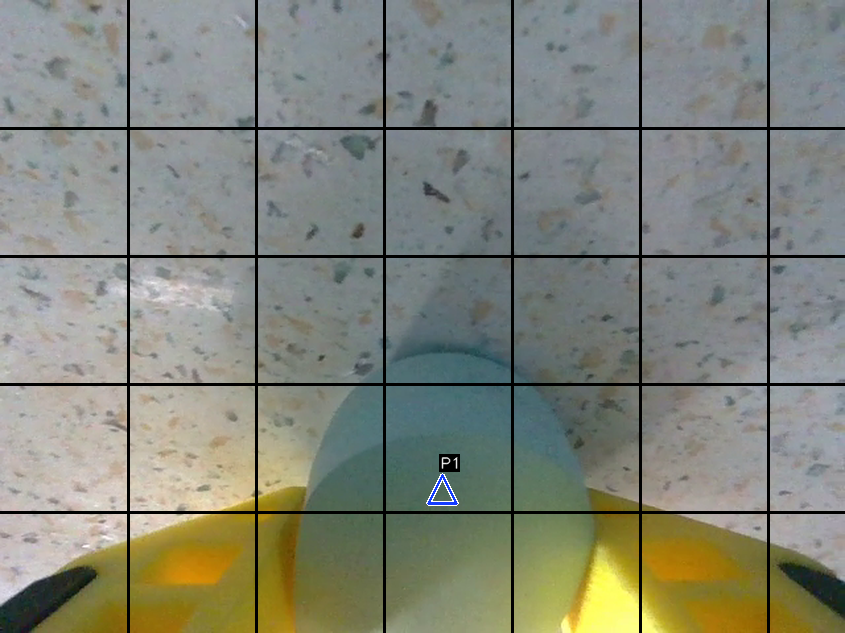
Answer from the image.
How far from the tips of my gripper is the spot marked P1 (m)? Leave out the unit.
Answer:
0.029
